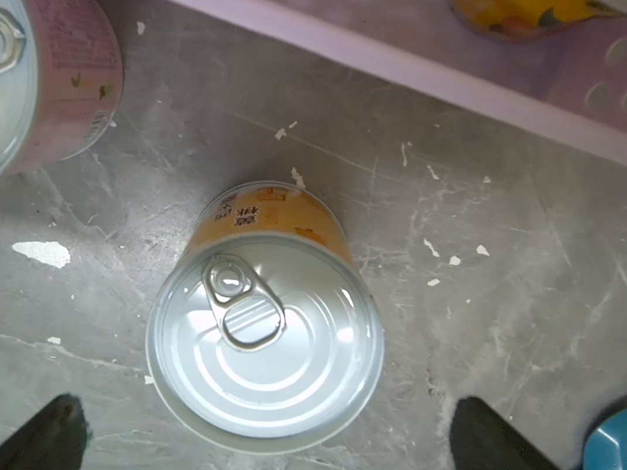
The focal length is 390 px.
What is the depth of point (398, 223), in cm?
18.1
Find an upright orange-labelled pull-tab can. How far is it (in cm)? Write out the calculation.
Position in the image: (264, 356)
Edges: (149, 371), (360, 278)
Apparent size = √((360 - 149)² + (371 - 278)²) = 231 px
Actual size ≈ 7.5 cm
Depth = focal length · actual size / apparent size = 390 · 7.5 / 231 = 12.7 cm
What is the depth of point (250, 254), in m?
0.12
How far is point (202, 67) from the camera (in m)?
0.17
